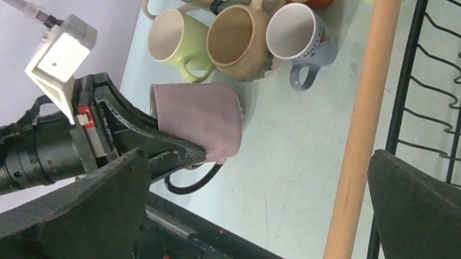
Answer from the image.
- The mug at (301, 42) is how far from the camera? Measure in metres. Number only.
= 0.459
- What would you say the width of the mug at (301, 42) is? Measure in metres. Number only.
= 0.064
- What size is the mug at (301, 42) along its longest edge? Measure in metres. Number only.
= 0.091
